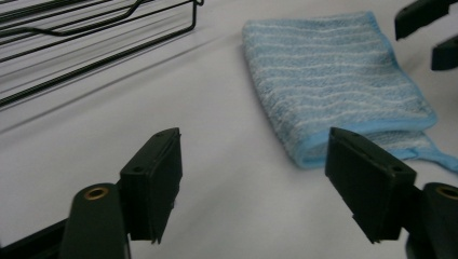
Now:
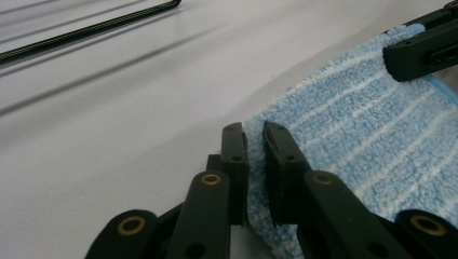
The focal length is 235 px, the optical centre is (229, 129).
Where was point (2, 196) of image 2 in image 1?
[117, 117]
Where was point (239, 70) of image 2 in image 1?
[232, 58]
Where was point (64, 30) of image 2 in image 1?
[133, 46]
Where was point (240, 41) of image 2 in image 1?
[232, 43]
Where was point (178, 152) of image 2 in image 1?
[201, 97]
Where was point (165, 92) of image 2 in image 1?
[191, 71]
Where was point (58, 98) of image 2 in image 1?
[136, 77]
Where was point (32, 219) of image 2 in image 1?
[132, 126]
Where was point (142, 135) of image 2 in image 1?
[180, 91]
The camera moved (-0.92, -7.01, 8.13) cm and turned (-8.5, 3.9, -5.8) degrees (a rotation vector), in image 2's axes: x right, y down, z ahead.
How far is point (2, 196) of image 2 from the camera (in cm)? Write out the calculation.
In image 1: (117, 117)
Lens distortion: small
With the camera's turn undone = (117, 117) rotated by (8.5, -3.9, 5.8) degrees = (98, 68)
Parallax in y = 68 − 196 = -128 px
Pixels from centre = 68 − 129 = -61 px
Depth = (focal length × move down − pixels from centre × move ahead) ÷ parallax = (235 × (-7.01) − (-61) × 8.13) ÷ (-128) = (-1647.35 − (-495.93)) ÷ (-128) = -1151.42 ÷ (-128) = 9.0 cm
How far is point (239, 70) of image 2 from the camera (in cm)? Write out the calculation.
In image 1: (232, 58)
Lens distortion: small
With the camera's turn undone = (232, 58) rotated by (8.5, -3.9, 5.8) degrees = (225, 18)
Parallax in y = 18 − 70 = -52 px
Pixels from centre = 18 − 129 = -111 px
Depth = (focal length × move down − pixels from centre × move ahead) ÷ parallax = (235 × (-7.01) − (-111) × 8.13) ÷ (-52) = (-1647.35 − (-902.43)) ÷ (-52) = -744.92 ÷ (-52) = 14.3 cm
